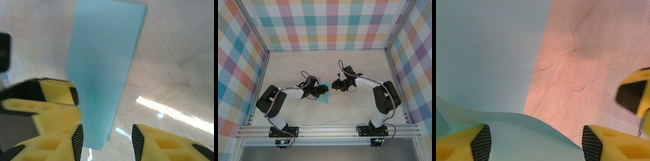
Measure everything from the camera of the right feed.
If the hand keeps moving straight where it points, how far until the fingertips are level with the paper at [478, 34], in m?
0.025 m

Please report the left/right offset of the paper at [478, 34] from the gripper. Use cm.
3.1 cm left

